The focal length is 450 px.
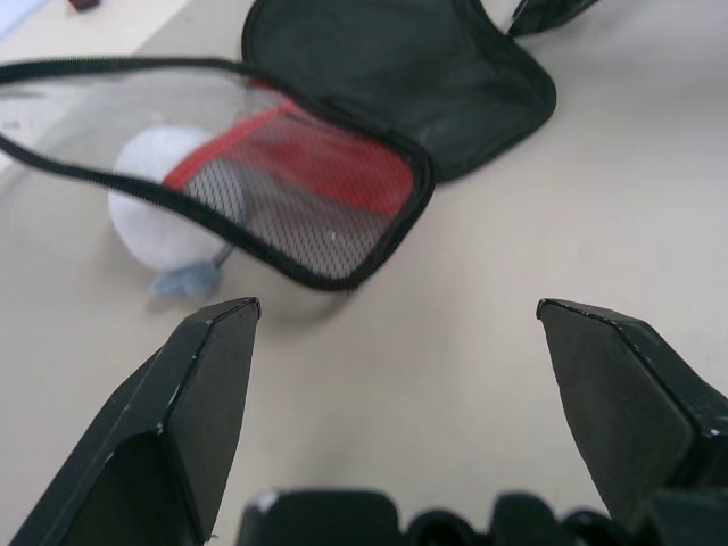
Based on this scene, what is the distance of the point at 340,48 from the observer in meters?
0.324

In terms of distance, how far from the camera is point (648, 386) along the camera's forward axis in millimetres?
65

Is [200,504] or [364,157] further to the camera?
[364,157]

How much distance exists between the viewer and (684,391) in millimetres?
62

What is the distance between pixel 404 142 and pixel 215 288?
0.137 metres

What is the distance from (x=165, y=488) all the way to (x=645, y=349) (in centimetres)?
7.4

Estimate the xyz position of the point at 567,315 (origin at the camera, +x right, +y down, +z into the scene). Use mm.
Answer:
(42, 8, 92)

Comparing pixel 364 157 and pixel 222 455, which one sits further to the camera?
pixel 364 157

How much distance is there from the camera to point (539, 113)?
0.259m

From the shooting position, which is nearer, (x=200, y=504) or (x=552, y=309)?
(x=200, y=504)

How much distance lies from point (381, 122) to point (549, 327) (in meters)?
0.212

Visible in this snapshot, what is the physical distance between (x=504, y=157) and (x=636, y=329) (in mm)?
196

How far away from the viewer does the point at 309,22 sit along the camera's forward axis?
1.128ft

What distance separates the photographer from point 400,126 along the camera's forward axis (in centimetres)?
27.6

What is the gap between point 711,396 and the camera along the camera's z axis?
0.061 metres

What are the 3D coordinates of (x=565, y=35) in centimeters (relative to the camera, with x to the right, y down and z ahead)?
(13.0, -15.6, 28.4)

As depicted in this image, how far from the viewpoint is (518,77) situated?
27.3 cm
